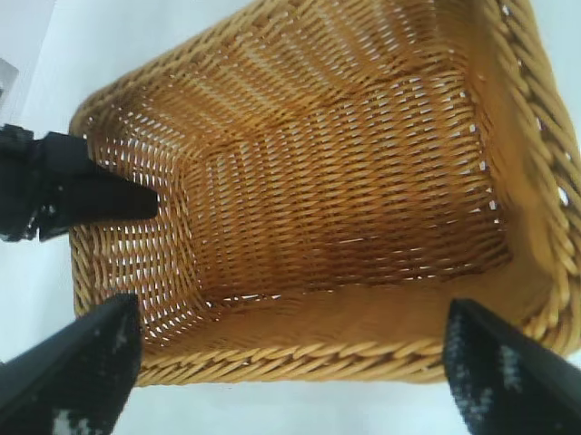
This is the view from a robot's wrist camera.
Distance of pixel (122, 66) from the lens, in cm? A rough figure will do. 51 cm
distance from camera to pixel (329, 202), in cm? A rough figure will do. 31 cm
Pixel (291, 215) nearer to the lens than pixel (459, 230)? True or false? false
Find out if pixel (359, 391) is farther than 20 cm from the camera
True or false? true
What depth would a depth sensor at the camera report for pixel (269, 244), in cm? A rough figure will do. 33 cm
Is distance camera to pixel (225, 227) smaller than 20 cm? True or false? false
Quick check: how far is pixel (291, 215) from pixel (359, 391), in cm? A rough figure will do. 12 cm
